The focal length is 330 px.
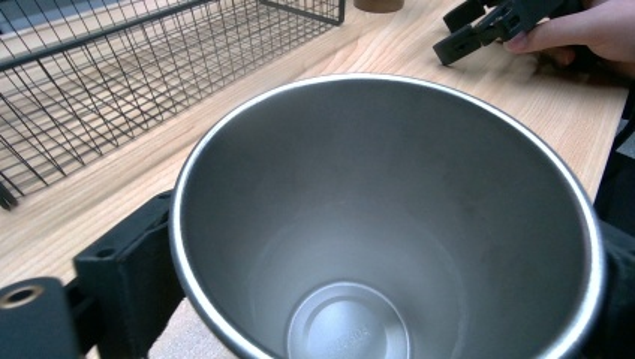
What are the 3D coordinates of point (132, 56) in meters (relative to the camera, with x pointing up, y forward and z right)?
(0.134, 0.351, -0.200)

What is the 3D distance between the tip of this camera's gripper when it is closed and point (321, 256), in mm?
31

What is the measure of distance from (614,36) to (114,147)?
393 millimetres

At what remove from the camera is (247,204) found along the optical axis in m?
0.090

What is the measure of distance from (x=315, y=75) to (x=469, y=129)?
256mm

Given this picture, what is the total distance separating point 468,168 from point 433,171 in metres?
0.010

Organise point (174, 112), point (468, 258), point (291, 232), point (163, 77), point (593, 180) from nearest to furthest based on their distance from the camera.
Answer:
point (468, 258), point (291, 232), point (593, 180), point (174, 112), point (163, 77)

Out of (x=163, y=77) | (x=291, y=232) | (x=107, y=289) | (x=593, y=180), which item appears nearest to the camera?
(x=107, y=289)

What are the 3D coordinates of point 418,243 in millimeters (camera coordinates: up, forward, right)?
(-21, 108, 34)

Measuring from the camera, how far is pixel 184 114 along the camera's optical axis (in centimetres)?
27.6

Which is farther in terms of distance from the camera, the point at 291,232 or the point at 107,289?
the point at 291,232

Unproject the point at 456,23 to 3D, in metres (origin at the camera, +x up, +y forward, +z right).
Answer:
(0.177, 0.366, 0.159)

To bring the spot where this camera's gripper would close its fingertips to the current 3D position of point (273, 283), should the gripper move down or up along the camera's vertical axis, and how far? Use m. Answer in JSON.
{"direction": "down", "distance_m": 0.029}

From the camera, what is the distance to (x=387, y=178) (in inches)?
4.01

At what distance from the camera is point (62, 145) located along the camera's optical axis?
9.70 inches

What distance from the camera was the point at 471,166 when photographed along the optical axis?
84 millimetres

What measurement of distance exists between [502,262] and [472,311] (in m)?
0.018

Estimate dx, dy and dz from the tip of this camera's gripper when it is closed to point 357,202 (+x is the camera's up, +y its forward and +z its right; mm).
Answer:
(-2, 1, 4)

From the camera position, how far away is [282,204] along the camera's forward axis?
0.334 feet

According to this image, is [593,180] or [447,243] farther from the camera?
[593,180]

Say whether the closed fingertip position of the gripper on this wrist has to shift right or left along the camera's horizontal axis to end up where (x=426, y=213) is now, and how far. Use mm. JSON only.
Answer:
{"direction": "right", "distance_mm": 23}

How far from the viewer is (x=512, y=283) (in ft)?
0.242

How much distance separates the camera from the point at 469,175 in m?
0.085

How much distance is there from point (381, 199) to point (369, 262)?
0.112ft

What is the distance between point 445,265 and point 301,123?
0.201 ft

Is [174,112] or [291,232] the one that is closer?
[291,232]

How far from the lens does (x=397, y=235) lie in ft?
0.375
